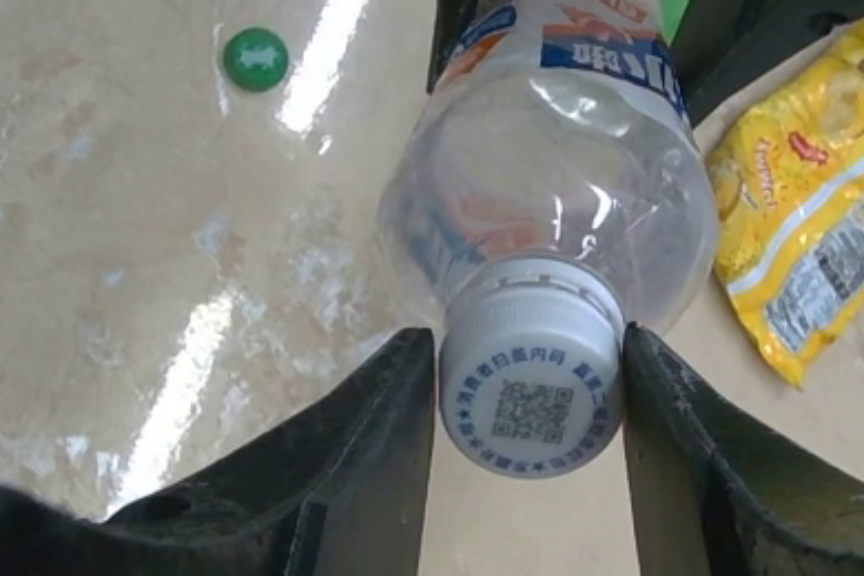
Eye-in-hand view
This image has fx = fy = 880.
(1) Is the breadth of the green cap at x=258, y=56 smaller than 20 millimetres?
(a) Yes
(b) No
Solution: b
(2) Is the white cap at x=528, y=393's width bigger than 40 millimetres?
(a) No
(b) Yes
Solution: a
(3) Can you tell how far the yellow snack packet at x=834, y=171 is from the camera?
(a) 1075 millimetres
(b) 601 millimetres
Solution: b
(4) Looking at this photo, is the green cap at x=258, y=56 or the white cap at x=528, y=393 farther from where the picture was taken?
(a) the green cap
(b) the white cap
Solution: a
